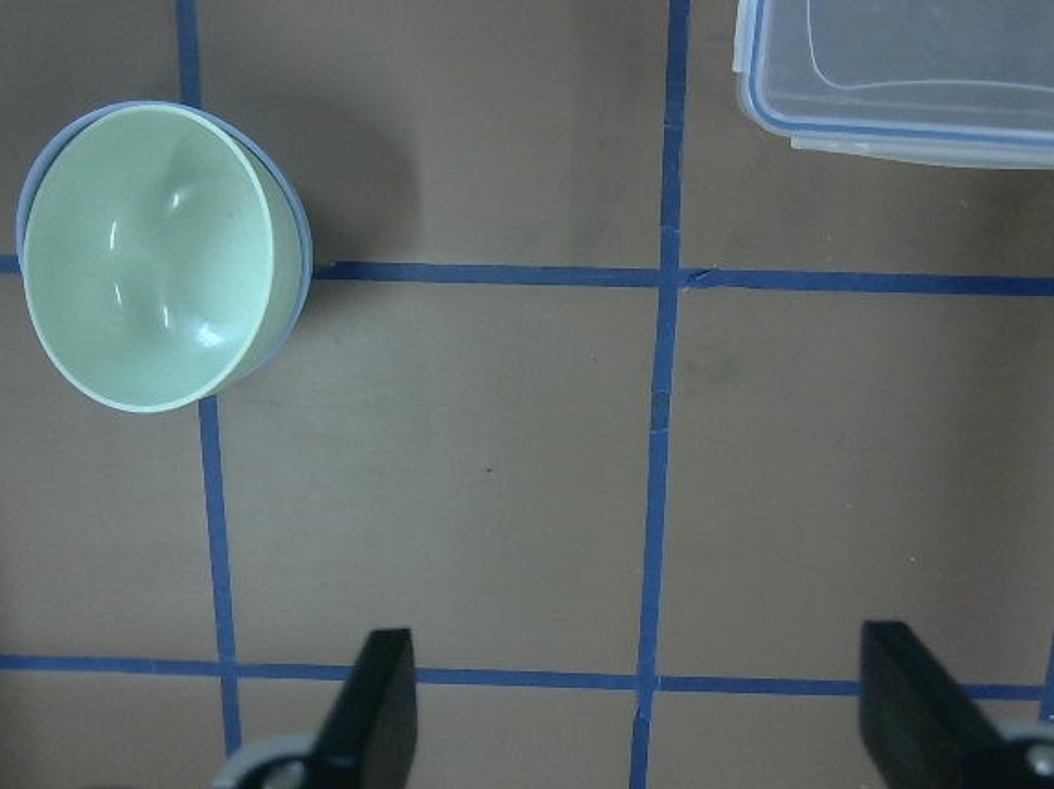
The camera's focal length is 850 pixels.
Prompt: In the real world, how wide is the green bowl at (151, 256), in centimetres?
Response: 13.3 cm, roughly.

